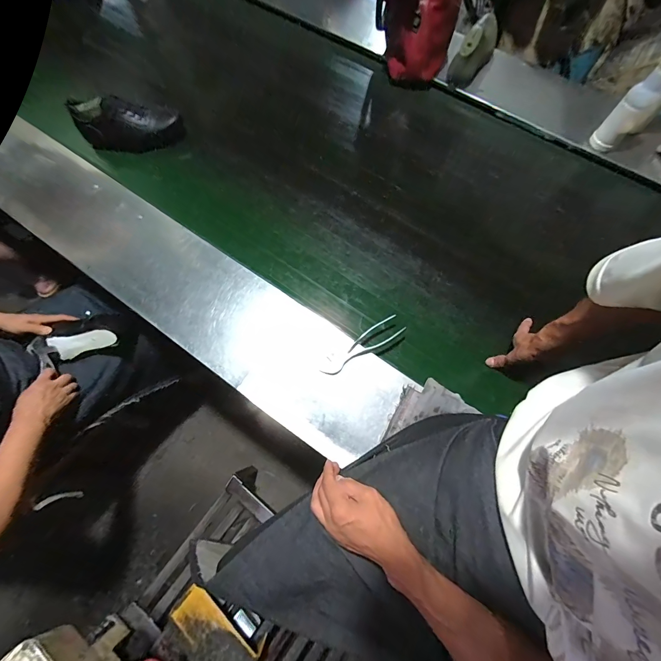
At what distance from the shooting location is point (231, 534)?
0.947m

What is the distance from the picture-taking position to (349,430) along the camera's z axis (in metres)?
0.620

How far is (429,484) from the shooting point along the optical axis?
436 millimetres

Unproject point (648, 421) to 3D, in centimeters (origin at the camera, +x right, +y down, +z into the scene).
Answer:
(22.2, 6.4, 22.5)

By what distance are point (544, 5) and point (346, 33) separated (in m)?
0.633

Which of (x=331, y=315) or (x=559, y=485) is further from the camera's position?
(x=331, y=315)

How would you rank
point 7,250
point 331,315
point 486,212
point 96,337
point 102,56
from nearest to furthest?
point 331,315, point 96,337, point 486,212, point 102,56, point 7,250

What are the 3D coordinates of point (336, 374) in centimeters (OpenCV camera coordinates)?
(1.3, 8.9, 65.1)

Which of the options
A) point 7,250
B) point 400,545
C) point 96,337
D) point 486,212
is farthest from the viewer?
point 7,250

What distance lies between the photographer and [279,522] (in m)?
0.496

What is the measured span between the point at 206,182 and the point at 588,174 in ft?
3.444

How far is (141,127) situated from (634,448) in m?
1.125

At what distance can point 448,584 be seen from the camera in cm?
38.3

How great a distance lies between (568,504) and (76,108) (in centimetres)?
122.3

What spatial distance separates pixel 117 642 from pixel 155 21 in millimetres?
2023

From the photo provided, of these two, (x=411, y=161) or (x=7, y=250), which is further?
(x=7, y=250)

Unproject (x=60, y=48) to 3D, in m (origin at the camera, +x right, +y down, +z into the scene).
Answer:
(-0.867, -0.903, 1.034)

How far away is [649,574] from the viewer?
19.5 centimetres

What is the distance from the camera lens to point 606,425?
261 millimetres

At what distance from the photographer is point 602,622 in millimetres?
241

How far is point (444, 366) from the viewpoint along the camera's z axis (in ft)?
2.258

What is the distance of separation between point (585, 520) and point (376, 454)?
0.986ft

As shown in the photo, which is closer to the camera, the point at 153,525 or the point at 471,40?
the point at 471,40
